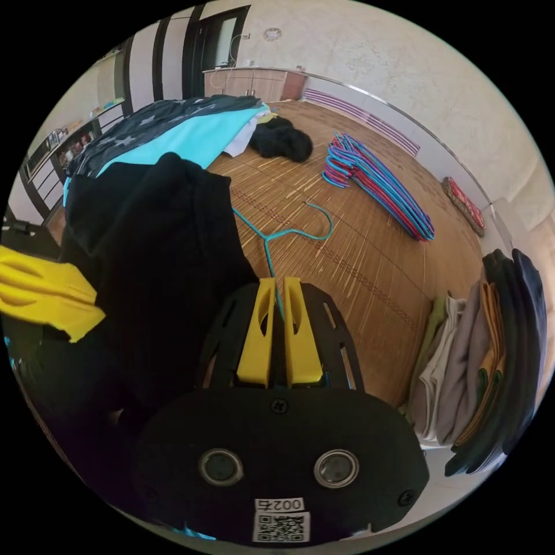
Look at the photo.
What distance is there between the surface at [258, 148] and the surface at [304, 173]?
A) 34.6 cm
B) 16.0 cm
B)
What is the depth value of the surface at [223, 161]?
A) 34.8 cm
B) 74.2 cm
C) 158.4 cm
A)
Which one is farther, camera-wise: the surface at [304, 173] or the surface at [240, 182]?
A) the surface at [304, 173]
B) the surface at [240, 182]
A)
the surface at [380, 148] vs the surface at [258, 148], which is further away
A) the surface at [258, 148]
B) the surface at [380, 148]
B)
